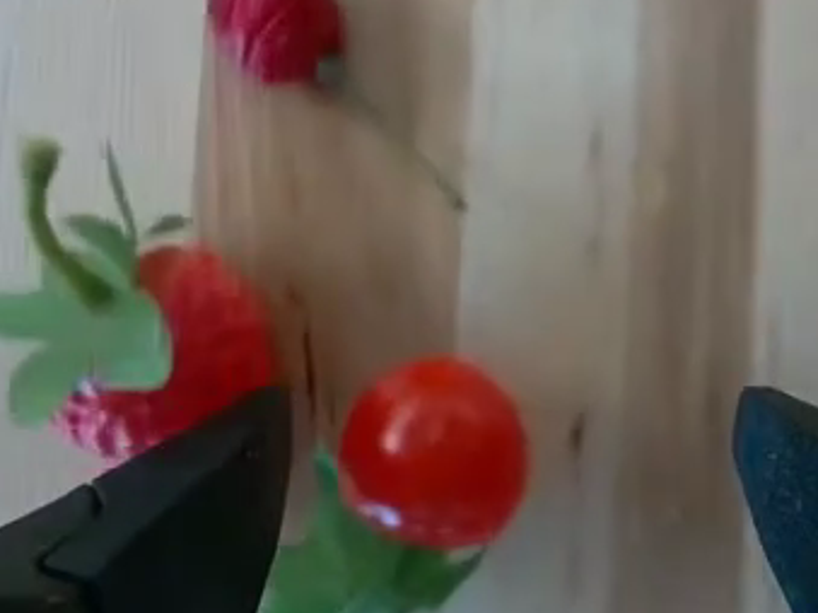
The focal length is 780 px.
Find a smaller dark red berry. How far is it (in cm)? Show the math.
Pixel: (273, 3)
Edges: (208, 3), (336, 3)
Size in pixels = 336 - 208 = 128 px
Physical size: about 1.9 cm
Distance = focal length * physical size / size in pixels = 780 * 1.9 / 128 = 11.6 cm
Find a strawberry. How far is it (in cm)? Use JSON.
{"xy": [165, 353], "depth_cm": 10.2}
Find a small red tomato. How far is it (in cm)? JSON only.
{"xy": [433, 450], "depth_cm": 10.1}
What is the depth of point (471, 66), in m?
0.123
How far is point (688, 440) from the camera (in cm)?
11.7
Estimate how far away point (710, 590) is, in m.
0.115
